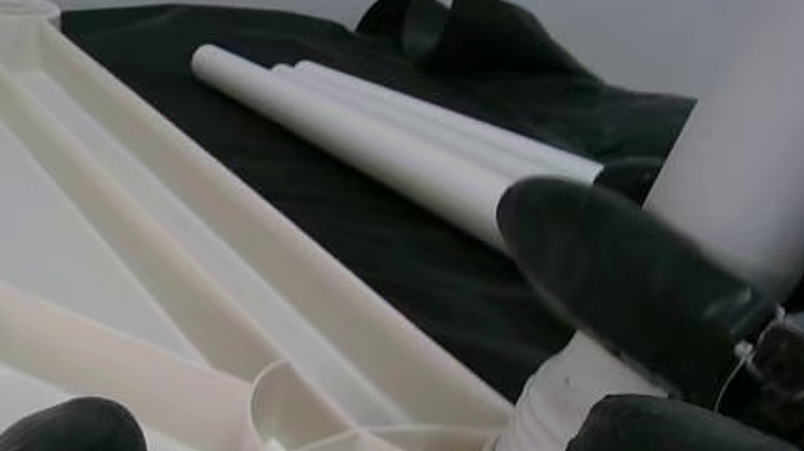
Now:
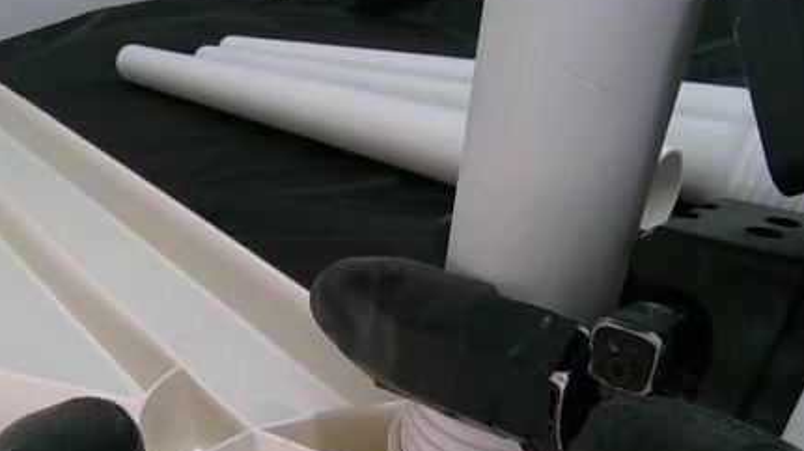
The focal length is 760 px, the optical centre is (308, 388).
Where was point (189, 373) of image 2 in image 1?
[294, 367]
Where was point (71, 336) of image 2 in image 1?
[152, 308]
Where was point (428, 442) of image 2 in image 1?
out of view
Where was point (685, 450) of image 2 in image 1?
on the gripper
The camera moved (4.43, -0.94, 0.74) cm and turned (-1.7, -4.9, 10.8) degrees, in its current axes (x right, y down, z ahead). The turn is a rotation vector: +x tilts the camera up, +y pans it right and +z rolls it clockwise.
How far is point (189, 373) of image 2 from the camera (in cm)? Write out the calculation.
Match in image 1: (294, 367)
Lens distortion: small
Without the rotation = (294, 367) rotated by (1.7, 4.9, -10.8) degrees = (353, 341)
Shift in x = 353 - 189 = 164 px
Pixels from centre = 353 - 308 = 45 px
Depth = (focal length × move right - pixels from centre × move ahead) / shift = (760 × 4.43 - 45 × 0.74) / 164 = (3366.8 - 33.3) / 164 = 3333.5 / 164 = 20.3 cm
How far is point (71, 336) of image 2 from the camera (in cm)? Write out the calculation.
Match in image 1: (152, 308)
Lens distortion: small
Without the rotation = (152, 308) rotated by (1.7, 4.9, -10.8) degrees = (204, 311)
Shift in x = 204 - 71 = 133 px
Pixels from centre = 204 - 308 = -104 px
Depth = (focal length × move right - pixels from centre × move ahead) / shift = (760 × 4.43 - (-104) × 0.74) / 133 = (3366.8 - (-76.96)) / 133 = 3443.76 / 133 = 25.9 cm
